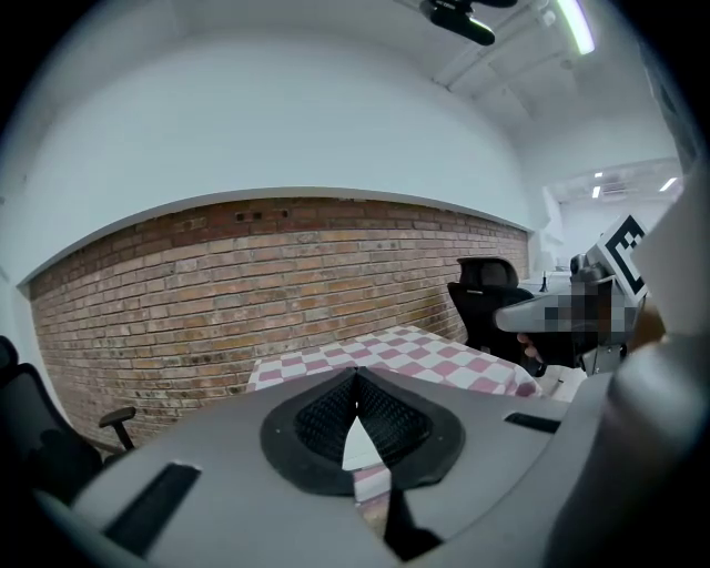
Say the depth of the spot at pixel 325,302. about 754 mm
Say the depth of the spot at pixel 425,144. about 778 mm
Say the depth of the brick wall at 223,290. about 594 mm
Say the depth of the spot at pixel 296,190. about 580 mm
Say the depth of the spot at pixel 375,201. about 820 mm
